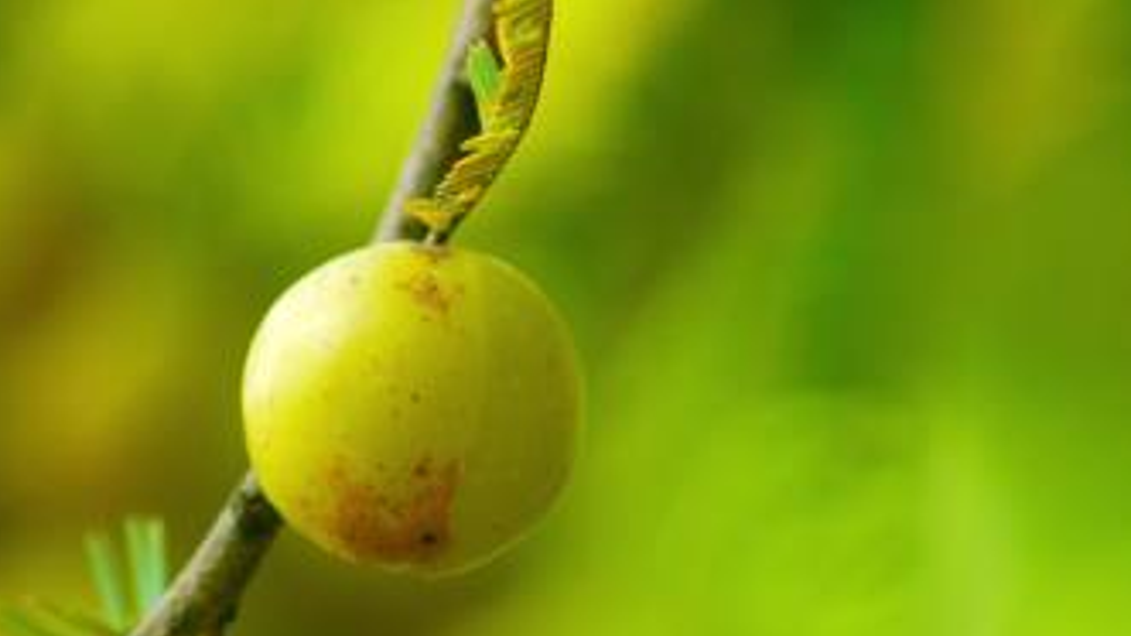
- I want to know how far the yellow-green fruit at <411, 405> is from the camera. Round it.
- About 26 centimeters.
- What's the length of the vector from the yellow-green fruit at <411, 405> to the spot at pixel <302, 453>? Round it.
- About 1 centimeter.
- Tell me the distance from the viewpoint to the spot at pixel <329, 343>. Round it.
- About 26 centimeters.
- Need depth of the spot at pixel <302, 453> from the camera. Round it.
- About 26 centimeters.
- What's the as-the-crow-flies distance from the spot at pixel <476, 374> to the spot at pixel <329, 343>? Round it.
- About 1 centimeter.
